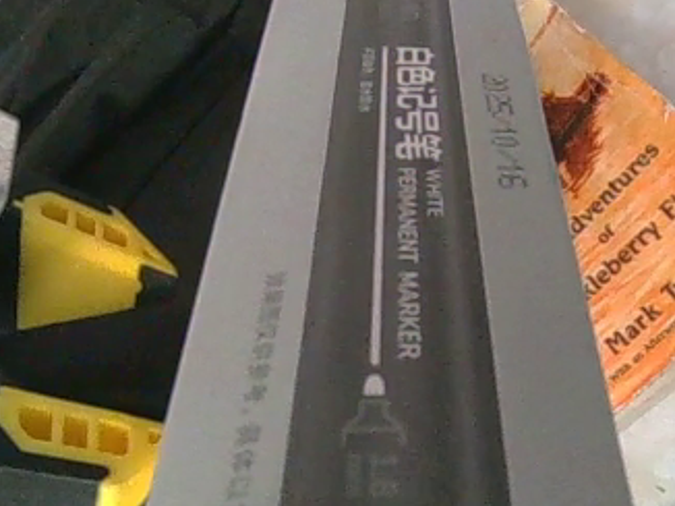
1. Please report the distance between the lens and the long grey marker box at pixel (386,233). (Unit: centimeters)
7.7 cm
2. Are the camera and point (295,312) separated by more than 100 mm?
no
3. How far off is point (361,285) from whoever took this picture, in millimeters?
73 mm
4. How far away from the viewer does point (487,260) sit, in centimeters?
7.5 cm
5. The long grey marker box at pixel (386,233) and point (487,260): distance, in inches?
0.4 in
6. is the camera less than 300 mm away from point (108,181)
no
